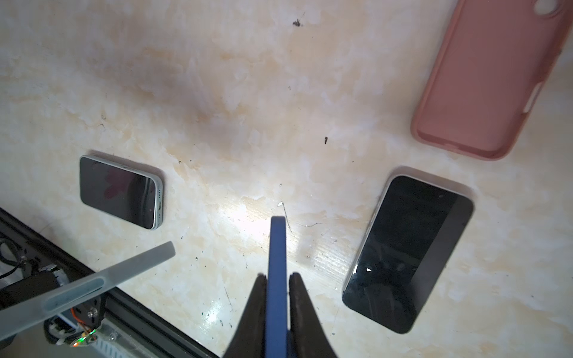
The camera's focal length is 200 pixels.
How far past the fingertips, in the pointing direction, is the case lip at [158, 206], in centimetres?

16.2 centimetres

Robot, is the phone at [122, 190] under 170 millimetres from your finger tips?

nope

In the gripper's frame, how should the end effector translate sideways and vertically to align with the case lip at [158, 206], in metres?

0.168 metres left and 0.074 metres down

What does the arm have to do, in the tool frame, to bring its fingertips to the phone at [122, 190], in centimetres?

22.3 centimetres left, 6.0 centimetres down and 17.7 centimetres forward

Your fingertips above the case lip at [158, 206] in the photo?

nope

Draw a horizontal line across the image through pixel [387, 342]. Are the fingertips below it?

nope

